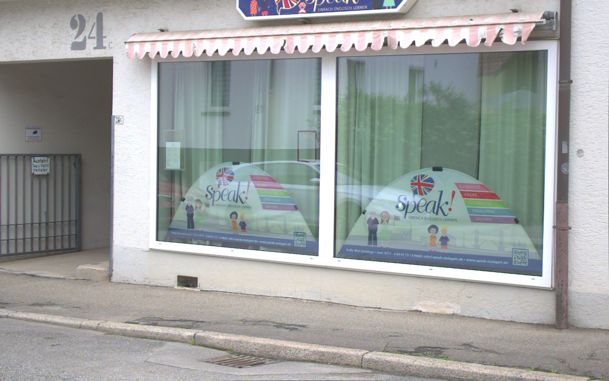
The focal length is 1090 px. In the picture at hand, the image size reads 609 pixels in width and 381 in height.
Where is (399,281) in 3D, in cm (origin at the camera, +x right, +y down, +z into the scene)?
(94, 91, 1049)

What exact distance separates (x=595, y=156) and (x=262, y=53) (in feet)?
11.6

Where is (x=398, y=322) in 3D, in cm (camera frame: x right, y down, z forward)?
(91, 128, 1036)

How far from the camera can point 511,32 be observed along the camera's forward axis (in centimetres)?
947

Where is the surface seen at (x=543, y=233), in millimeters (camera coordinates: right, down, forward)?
(2188, 423, 9869)

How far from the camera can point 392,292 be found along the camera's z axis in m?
10.5

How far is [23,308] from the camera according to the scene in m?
11.5

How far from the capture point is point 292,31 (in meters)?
11.1

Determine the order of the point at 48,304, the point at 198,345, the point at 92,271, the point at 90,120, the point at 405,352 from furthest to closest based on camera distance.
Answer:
the point at 90,120 → the point at 92,271 → the point at 48,304 → the point at 198,345 → the point at 405,352

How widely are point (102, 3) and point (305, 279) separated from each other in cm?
416

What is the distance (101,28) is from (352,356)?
5.68 metres

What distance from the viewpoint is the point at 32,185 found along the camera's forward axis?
48.6ft

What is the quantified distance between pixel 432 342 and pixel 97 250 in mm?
7679

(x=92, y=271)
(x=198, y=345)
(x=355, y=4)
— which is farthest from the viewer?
(x=92, y=271)

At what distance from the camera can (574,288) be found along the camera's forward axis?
9364 millimetres

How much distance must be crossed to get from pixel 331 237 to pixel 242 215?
1.18m

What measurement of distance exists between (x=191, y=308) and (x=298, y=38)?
2.96 m

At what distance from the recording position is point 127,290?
12.5m

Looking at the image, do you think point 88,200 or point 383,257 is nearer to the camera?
point 383,257

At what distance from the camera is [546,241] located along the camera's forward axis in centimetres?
976

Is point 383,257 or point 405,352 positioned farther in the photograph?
point 383,257

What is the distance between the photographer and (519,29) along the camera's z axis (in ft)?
31.0

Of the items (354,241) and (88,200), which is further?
(88,200)
